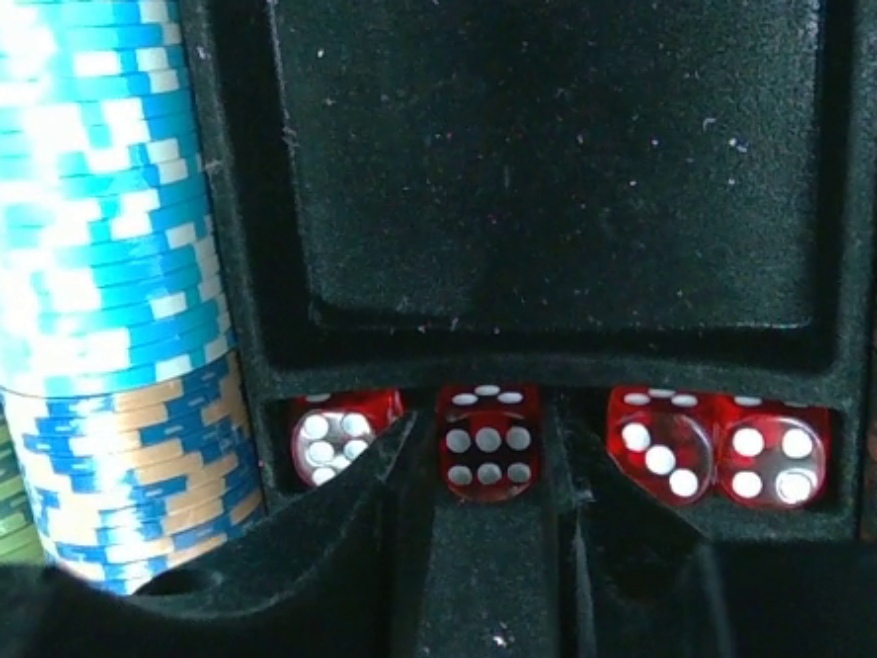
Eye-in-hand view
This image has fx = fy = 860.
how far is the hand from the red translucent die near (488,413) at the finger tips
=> 2 millimetres
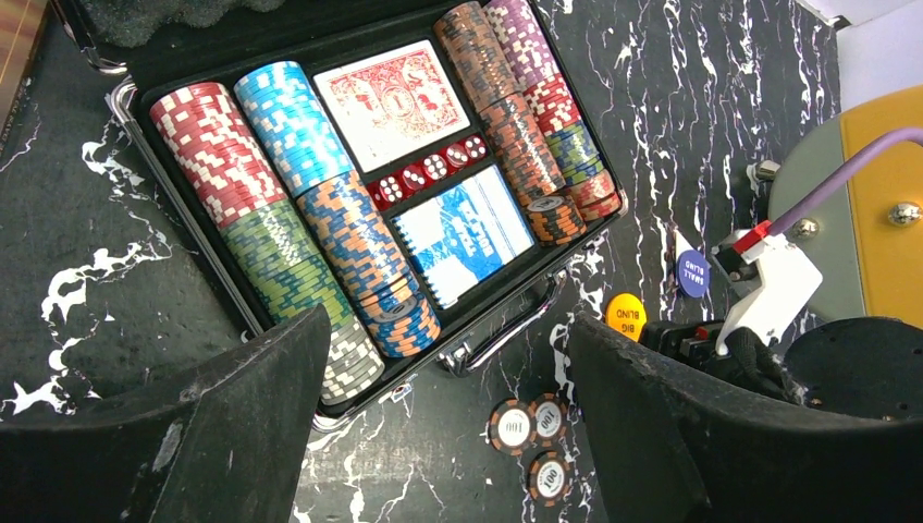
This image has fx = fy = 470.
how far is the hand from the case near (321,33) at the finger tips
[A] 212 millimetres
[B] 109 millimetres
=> A
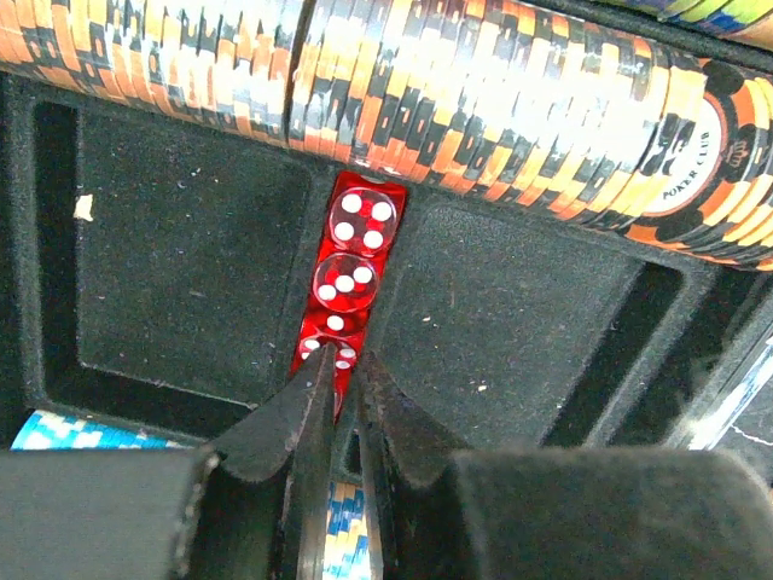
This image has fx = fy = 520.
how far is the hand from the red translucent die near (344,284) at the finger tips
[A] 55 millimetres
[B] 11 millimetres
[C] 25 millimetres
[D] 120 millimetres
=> C
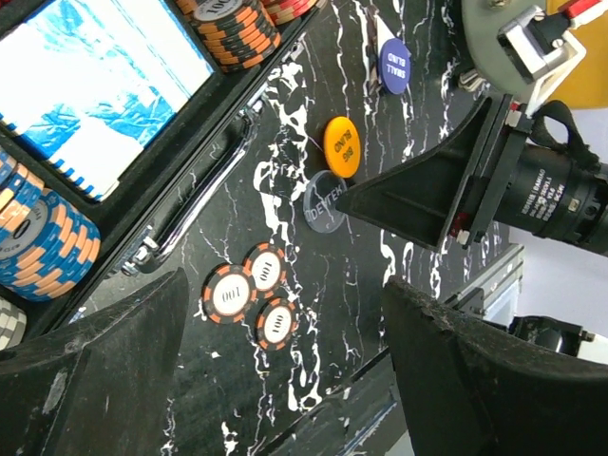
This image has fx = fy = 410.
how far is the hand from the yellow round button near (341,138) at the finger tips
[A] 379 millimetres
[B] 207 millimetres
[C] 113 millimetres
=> B
